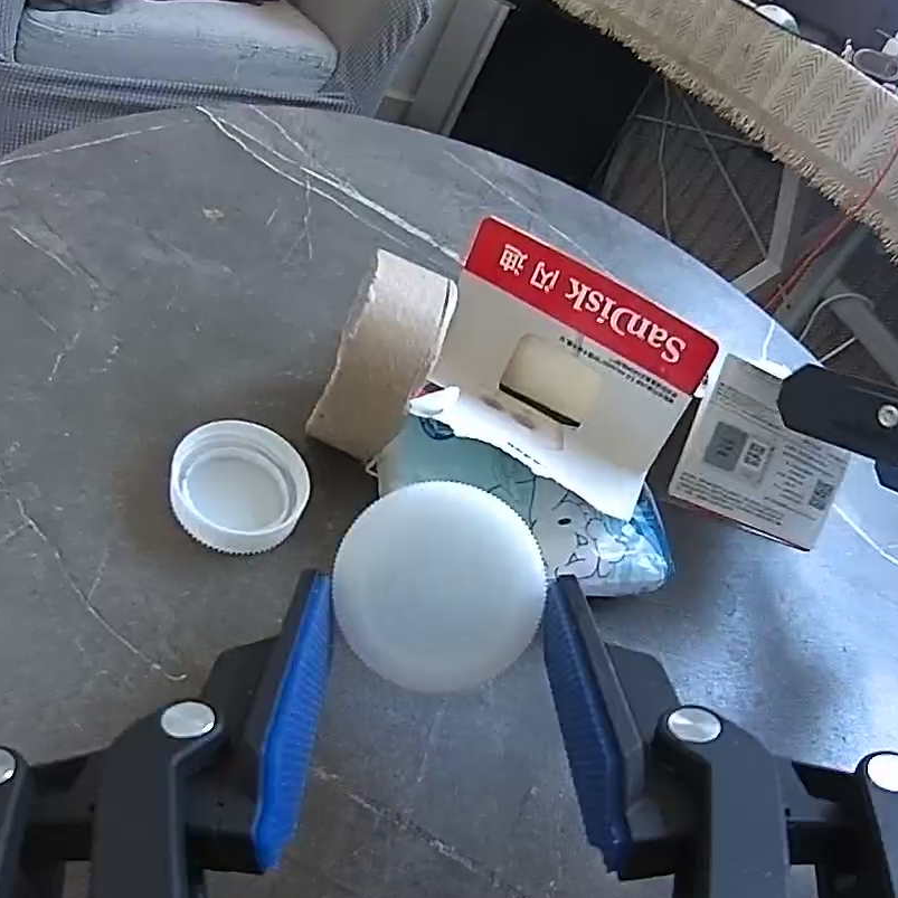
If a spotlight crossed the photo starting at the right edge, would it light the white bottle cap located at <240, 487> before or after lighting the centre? After.
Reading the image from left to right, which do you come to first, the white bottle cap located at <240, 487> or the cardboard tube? The white bottle cap.
